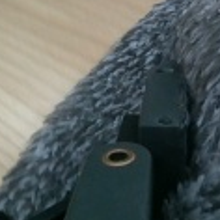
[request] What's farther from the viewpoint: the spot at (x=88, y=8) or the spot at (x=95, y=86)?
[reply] The spot at (x=88, y=8)
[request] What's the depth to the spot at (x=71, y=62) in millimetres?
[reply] About 202 mm
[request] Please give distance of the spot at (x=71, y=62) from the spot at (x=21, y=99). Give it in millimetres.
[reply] About 30 mm
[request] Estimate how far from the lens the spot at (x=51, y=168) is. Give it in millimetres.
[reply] About 96 mm
